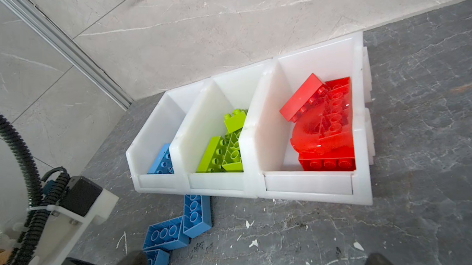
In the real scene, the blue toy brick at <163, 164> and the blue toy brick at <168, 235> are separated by 0.13 meters, point to point.
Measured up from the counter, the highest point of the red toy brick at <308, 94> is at 0.06 meters.
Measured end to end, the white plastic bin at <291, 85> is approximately 0.18 meters.
